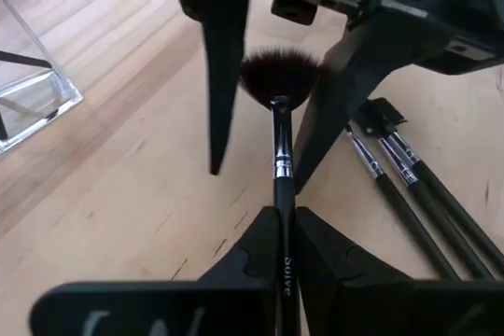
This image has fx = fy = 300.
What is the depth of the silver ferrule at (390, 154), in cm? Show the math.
True size ~ 2.9 cm
Opposite edges: (378, 139), (413, 182)
Size in pixels = sqrt((413 - 378)**2 + (182 - 139)**2) = 55 px
Depth = focal length * true size / size in pixels = 300 * 2.9 / 55 = 15.8 cm
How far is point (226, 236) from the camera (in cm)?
14.4
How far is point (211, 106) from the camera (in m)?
0.119
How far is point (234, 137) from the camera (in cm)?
17.5
